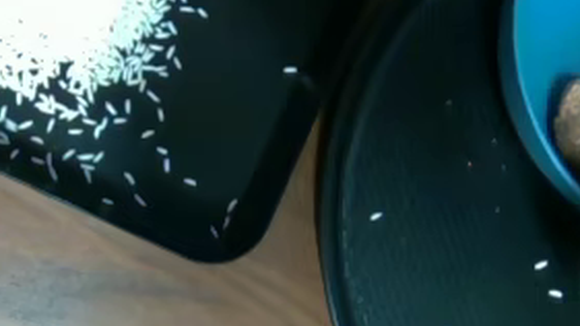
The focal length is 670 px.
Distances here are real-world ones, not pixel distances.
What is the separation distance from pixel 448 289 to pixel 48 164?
0.201 m

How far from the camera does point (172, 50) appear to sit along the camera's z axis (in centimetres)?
31.7

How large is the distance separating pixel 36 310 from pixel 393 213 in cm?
17.5

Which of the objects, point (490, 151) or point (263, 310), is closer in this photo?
point (263, 310)

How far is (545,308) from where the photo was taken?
346 mm

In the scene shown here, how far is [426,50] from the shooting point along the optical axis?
0.347 meters

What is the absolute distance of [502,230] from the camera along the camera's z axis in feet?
1.134

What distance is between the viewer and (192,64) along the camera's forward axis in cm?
31.8

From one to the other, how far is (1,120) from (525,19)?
0.258 metres

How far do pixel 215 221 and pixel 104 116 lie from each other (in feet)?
0.230

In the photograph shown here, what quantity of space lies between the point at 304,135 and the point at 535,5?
140 mm

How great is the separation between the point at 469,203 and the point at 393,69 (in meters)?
0.076

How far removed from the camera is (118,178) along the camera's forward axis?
30.2 cm

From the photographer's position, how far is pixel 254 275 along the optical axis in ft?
1.032

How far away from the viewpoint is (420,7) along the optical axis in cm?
34.6

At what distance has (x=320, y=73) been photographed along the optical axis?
330mm

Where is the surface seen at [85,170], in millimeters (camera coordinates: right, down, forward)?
(-93, 3, 299)

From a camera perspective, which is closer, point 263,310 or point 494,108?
point 263,310

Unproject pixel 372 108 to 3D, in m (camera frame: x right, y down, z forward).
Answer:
(0.039, -0.025, 0.335)

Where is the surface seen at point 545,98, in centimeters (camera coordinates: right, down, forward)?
(12.7, -3.1, 35.6)
